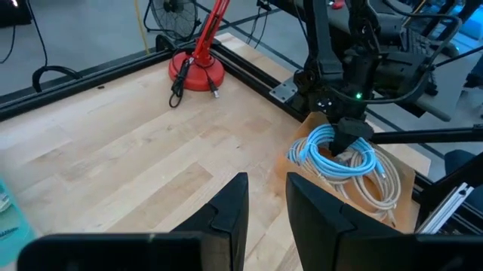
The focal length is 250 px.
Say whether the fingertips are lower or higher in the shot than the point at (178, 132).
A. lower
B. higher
A
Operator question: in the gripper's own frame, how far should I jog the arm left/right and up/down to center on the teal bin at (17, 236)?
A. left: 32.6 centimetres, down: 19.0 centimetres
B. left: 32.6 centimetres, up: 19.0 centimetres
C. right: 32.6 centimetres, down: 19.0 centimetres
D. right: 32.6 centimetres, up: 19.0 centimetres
A
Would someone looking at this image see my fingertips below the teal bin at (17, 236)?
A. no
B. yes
A
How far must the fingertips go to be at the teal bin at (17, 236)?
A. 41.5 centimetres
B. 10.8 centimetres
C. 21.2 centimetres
A
